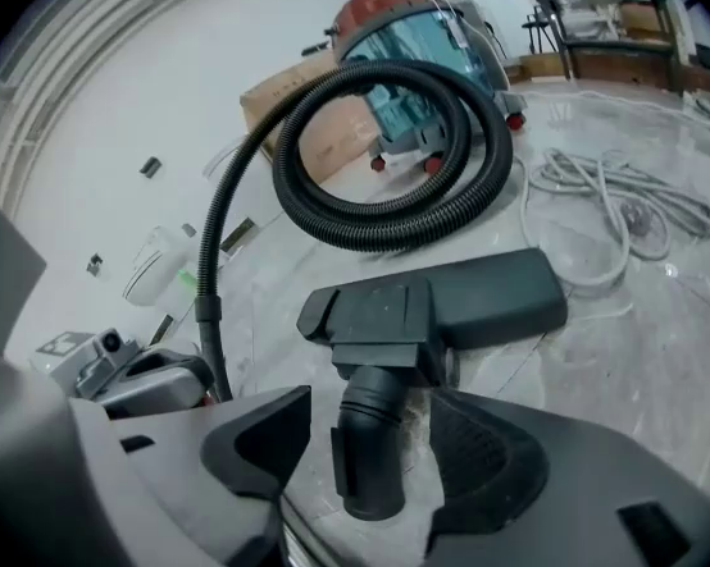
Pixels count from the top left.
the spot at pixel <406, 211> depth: 263mm
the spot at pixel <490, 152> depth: 190mm
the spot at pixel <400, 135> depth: 382mm
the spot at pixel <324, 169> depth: 1001mm
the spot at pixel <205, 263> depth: 298mm
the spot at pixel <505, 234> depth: 171mm
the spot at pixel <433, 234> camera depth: 211mm
